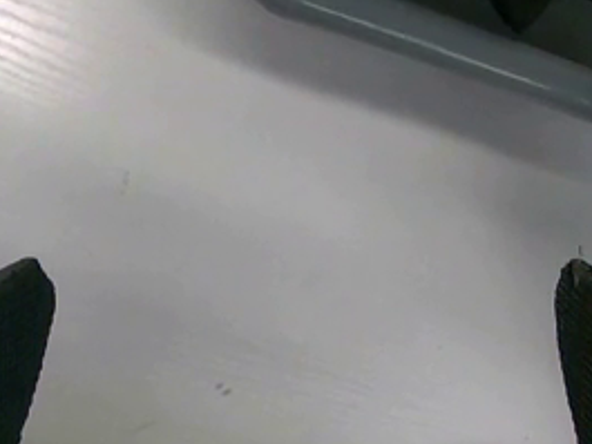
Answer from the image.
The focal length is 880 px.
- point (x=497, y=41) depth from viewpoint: 32.7 cm
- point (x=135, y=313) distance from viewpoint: 44.1 cm
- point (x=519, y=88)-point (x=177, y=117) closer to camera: Point (x=519, y=88)
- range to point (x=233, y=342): 46.1 cm
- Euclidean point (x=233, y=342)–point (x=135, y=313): 5.4 cm
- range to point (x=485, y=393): 52.1 cm
